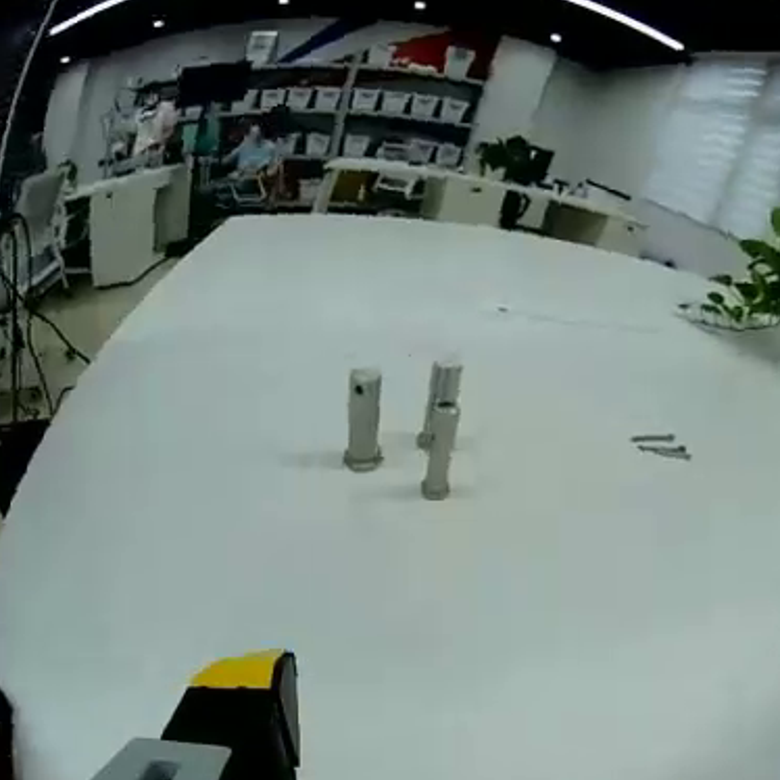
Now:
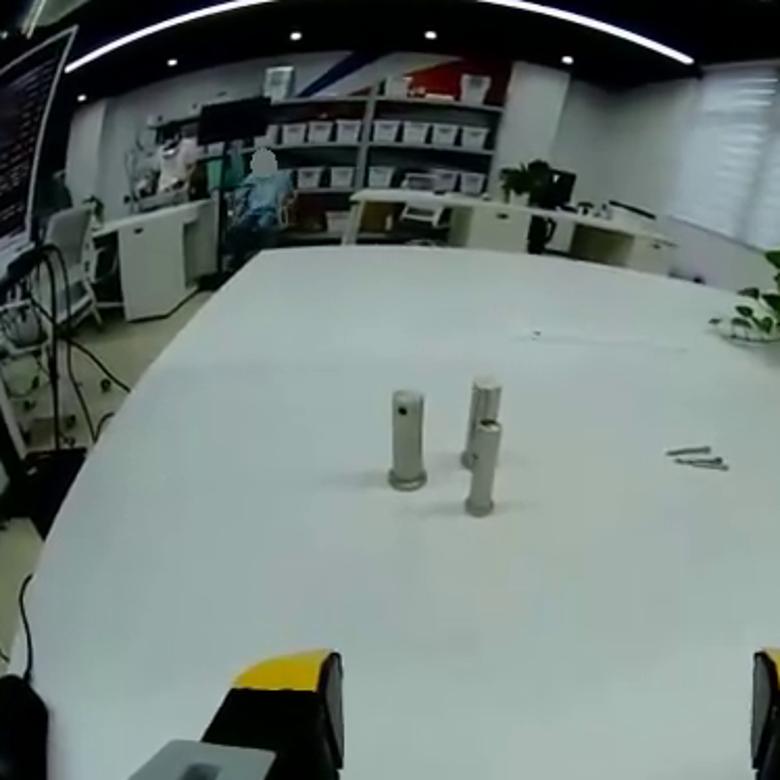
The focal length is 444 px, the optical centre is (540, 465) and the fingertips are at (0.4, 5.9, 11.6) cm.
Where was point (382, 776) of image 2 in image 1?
[343, 772]
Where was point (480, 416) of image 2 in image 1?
[439, 396]
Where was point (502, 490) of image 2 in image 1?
[459, 473]
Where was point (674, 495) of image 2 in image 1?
[636, 483]
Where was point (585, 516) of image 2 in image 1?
[541, 501]
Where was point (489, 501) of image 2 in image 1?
[445, 485]
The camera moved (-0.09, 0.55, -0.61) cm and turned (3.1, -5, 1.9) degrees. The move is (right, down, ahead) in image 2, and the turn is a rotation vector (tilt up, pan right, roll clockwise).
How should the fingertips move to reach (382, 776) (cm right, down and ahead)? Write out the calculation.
In image 1: (343, 772)
Lens distortion: too large to triangulate
Depth ≈ 14.1 cm
Right of the camera ≈ -6.5 cm
Down from the camera ≈ 12.8 cm
Offset = (right, down, depth) − fingertips = (-6.5, 12.8, 14.1) − (0.4, 5.9, 11.6) = (-6.9, 6.9, 2.5) cm
Between the fingers? no
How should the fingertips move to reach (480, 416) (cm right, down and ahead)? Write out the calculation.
In image 1: (439, 396)
Lens distortion: small
With the camera's turn undone = (439, 396) rotated by (-3.1, 5, -1.9) degrees = (478, 424)
Disparity in y = 424 − 416 = 8 px, too small to triangulate
Depth ≈ 29.2 cm
Right of the camera = (x − centre x) × depth ÷ focal length = (480 − 540) × 29.2 ÷ 444 = -3.9 cm
Down from the camera = (y − centre y) × depth ÷ focal length = (416 − 465) × 29.2 ÷ 444 = -3.2 cm
Offset = (right, down, depth) − fingertips = (-3.9, -3.2, 29.2) − (0.4, 5.9, 11.6) = (-4.3, -9.1, 17.6) cm
Between the fingers? no
